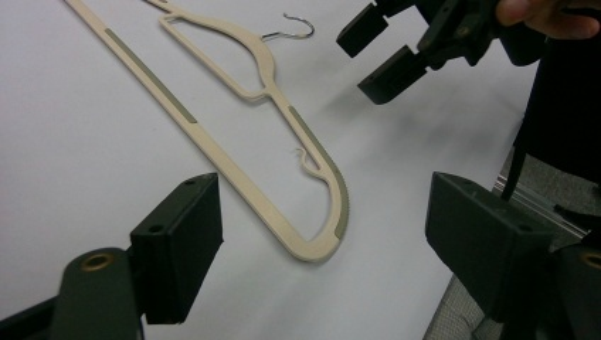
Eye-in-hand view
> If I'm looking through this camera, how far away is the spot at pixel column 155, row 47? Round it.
approx. 29 cm
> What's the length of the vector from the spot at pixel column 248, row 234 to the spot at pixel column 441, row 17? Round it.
approx. 17 cm
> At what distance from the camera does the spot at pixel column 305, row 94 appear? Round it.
approx. 28 cm
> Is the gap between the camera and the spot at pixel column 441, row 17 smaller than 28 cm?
yes
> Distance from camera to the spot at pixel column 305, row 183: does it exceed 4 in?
yes
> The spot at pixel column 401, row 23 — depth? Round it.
approx. 42 cm
